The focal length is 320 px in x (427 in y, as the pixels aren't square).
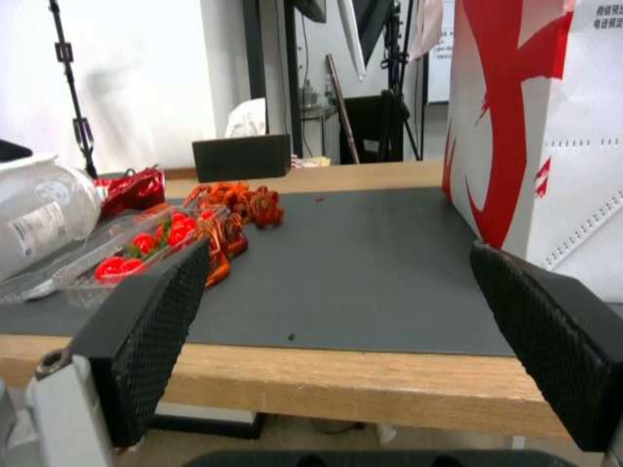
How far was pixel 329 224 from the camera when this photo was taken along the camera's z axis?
1.476 ft

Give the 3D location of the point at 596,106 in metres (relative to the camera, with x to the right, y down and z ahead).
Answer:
(0.191, -0.065, 0.210)

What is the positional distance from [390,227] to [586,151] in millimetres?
223

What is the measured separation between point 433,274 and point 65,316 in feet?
1.167

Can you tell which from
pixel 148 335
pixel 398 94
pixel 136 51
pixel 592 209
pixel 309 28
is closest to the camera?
pixel 148 335

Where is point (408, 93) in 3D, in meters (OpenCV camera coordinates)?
(0.728, -0.808, 2.382)

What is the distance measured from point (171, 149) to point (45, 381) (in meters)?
0.905

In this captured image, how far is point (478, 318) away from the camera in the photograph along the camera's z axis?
242 mm

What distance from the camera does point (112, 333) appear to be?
2.86 inches

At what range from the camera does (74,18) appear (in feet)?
2.844

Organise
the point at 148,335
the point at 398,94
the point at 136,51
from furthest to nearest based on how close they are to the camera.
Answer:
the point at 398,94 → the point at 136,51 → the point at 148,335

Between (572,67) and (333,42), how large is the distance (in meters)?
2.647

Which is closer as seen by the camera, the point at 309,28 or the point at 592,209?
the point at 592,209

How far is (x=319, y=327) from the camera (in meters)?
0.252

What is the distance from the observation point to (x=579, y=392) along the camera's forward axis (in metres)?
0.072

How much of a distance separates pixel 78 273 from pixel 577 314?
1.330ft

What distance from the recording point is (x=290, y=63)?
137.5cm

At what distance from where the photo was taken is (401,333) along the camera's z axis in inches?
9.29

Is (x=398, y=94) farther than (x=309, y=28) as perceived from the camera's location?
No

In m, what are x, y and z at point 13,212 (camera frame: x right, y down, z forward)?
(-0.370, -0.021, 0.385)

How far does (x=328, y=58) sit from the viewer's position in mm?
2584

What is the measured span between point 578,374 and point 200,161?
0.809 meters

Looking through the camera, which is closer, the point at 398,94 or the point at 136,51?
the point at 136,51
